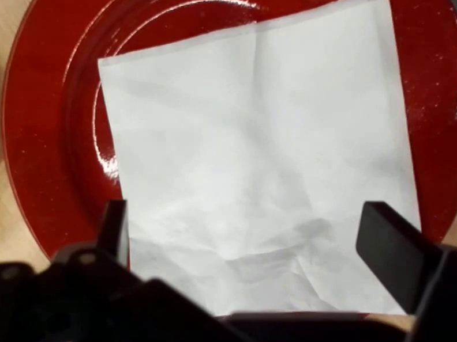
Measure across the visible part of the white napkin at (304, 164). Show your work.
True size ~ 16.4 cm
Endpoints: (121, 192), (410, 149)
Apparent size = sqrt((410 - 121)**2 + (192 - 149)**2) = 292 px
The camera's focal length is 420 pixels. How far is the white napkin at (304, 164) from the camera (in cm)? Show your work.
Depth = focal length * true size / apparent size = 420 * 16.4 / 292 = 23.6 cm
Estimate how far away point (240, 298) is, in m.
0.254
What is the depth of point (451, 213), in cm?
21.5
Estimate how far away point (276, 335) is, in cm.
8.8
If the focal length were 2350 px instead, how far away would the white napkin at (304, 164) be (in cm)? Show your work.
Depth = focal length * true size / apparent size = 2350 * 16.4 / 292 = 132.0 cm
